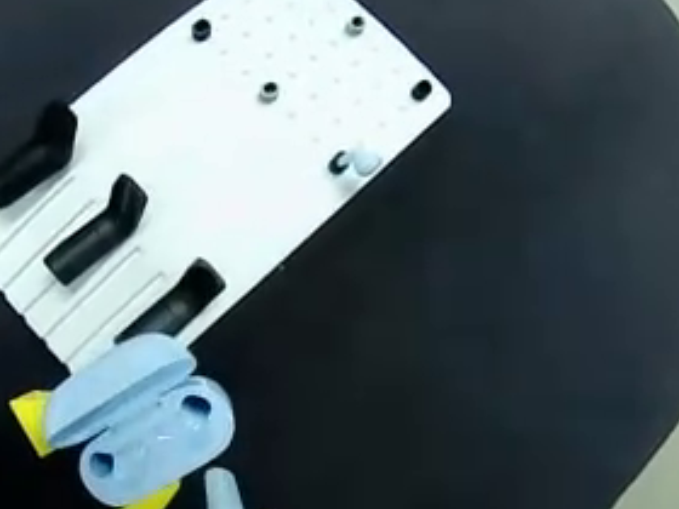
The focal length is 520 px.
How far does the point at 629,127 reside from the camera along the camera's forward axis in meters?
0.392

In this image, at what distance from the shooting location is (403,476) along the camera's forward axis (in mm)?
305

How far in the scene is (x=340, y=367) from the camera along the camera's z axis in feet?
0.989

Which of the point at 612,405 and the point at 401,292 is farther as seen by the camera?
the point at 612,405

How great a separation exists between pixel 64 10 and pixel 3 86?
67 millimetres

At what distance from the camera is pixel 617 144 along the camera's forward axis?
0.384 meters

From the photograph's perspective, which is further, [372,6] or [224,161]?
[372,6]

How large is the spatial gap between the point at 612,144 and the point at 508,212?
138 millimetres

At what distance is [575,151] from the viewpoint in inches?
14.52

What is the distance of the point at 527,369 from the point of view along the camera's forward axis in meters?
0.335

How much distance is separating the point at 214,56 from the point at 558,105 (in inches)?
10.19

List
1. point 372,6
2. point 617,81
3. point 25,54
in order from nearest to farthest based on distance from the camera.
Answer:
point 25,54
point 372,6
point 617,81

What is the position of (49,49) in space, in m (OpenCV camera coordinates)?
(-0.179, -0.144, 0.281)

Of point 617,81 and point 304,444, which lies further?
point 617,81

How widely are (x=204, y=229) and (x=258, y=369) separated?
0.286 feet

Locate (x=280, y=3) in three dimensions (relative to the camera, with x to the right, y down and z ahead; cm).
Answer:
(-3.1, -17.1, 31.7)

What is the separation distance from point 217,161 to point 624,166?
0.327 meters

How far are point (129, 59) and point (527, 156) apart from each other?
27.6 cm

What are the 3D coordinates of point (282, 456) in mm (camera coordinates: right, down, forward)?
(-31, 120, 287)

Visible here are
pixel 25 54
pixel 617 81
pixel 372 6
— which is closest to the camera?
pixel 25 54

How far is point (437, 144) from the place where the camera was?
1.100 feet

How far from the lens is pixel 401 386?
31.0 centimetres

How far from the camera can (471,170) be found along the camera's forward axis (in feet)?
1.115
